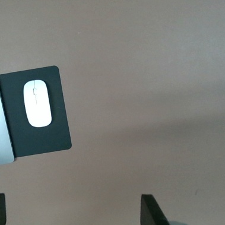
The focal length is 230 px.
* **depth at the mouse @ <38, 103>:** 539 millimetres.
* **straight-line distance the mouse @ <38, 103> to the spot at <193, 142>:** 403 millimetres.
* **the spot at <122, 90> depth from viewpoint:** 569 millimetres.
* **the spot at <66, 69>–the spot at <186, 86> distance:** 296 millimetres.
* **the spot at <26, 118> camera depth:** 545 millimetres.
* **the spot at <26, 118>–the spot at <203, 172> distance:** 477 millimetres.
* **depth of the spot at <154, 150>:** 599 millimetres.
